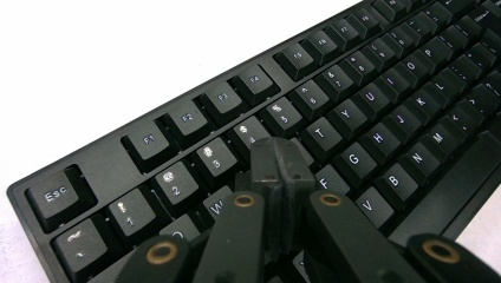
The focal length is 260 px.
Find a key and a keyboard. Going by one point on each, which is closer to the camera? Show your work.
Key: at (59, 196), depth ~ 9.3 cm
Keyboard: at (375, 89), depth ~ 13.5 cm
Depths: 9.3 < 13.5
Answer: key
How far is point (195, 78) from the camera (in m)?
0.149
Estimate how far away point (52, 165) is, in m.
0.100
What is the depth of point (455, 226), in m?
0.118
